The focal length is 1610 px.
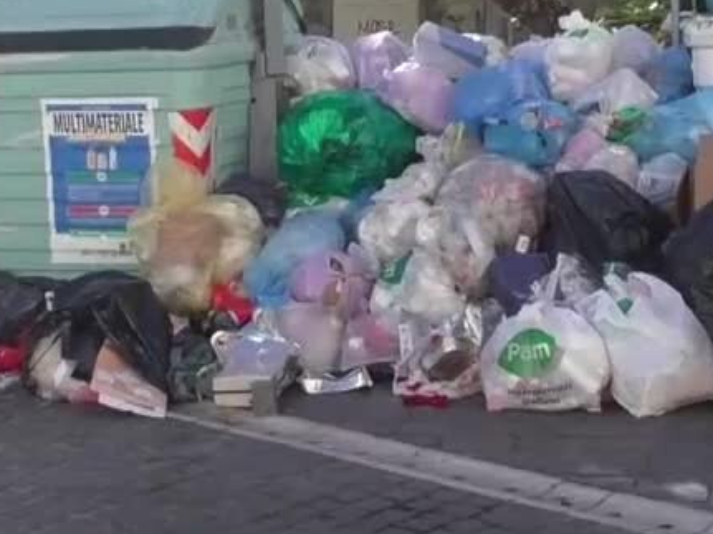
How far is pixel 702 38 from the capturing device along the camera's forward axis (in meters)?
6.57

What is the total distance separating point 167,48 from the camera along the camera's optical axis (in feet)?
20.8

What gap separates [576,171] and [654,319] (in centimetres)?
96

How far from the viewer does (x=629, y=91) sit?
669 cm

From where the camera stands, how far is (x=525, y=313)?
557cm

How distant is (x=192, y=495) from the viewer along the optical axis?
15.5ft

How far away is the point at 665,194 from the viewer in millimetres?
6196

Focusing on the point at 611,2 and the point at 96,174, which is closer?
the point at 96,174

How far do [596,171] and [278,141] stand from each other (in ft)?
4.87

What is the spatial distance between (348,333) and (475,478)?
128 cm

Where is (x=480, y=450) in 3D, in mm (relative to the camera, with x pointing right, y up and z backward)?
(392, -576, -5109)

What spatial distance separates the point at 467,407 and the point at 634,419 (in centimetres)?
59

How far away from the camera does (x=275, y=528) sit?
14.4 feet

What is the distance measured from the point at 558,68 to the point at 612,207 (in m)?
1.05

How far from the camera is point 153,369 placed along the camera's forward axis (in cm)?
578

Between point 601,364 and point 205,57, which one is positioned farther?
point 205,57

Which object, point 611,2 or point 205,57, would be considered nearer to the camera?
point 205,57

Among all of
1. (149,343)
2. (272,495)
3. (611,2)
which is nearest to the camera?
(272,495)

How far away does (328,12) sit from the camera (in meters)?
11.4

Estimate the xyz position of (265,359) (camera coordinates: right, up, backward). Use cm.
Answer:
(-32, -33, -577)

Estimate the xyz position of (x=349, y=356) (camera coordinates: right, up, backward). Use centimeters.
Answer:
(-2, -33, -592)

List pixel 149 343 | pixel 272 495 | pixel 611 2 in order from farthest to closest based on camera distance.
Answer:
pixel 611 2 → pixel 149 343 → pixel 272 495

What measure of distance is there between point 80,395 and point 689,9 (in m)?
4.09
